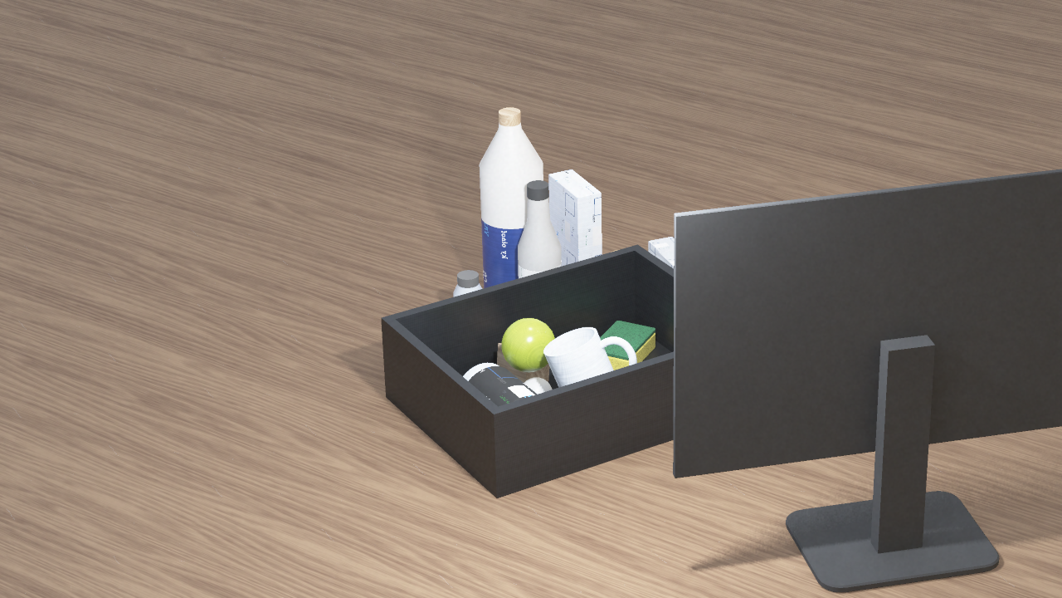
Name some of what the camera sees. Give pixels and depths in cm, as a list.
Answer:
- box [575, 216]: 324.8 cm

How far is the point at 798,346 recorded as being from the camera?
2.580 metres

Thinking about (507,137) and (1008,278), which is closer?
(1008,278)

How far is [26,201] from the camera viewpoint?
3667 mm

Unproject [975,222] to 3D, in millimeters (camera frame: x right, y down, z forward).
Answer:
(493, -85, 2556)

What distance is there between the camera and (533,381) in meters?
3.014

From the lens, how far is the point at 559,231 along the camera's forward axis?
10.861 ft

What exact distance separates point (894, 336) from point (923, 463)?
0.162 meters

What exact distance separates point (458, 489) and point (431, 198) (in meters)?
0.871

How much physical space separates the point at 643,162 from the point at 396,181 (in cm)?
40.3

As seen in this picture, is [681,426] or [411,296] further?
[411,296]

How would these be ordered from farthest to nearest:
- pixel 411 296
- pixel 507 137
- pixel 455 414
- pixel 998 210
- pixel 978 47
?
1. pixel 978 47
2. pixel 411 296
3. pixel 507 137
4. pixel 455 414
5. pixel 998 210

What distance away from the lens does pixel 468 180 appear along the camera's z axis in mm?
3696

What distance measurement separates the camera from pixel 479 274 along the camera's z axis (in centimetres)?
339.7

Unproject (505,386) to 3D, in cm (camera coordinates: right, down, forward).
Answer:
(-3.2, 11.1, 292.2)

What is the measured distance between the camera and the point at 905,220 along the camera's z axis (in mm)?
2536

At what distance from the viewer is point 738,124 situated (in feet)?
12.701

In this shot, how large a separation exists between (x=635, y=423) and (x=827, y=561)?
345 mm
